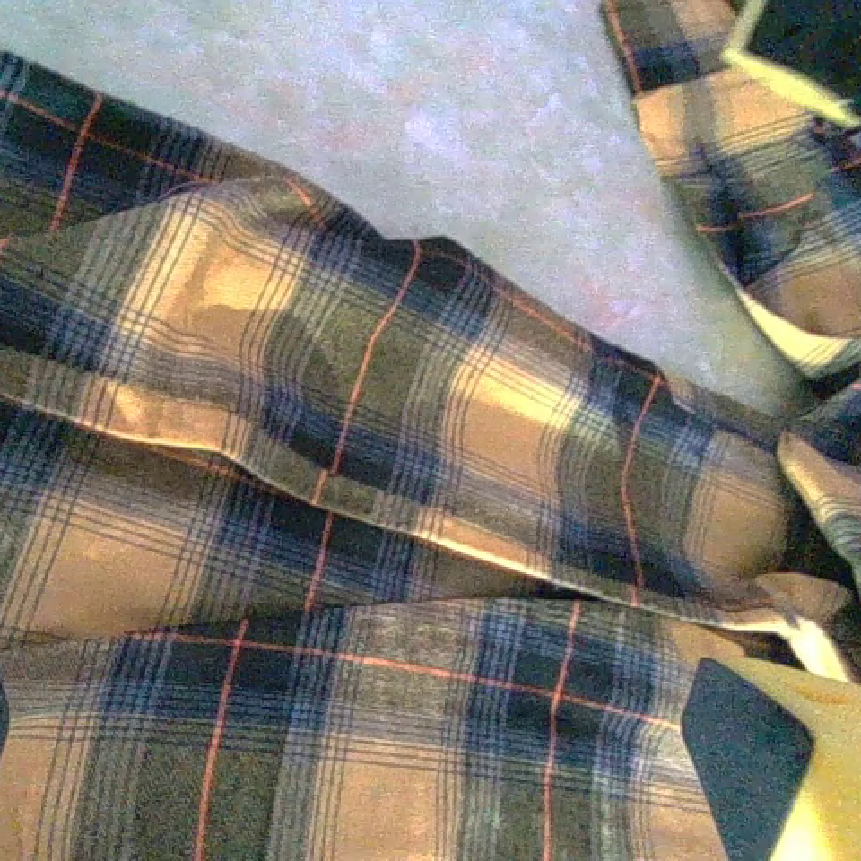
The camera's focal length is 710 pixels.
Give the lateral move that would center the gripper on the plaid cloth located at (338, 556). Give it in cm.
0.3 centimetres left
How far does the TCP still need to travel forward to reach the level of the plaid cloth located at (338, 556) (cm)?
13.1 centimetres
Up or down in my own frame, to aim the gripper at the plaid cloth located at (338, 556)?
down
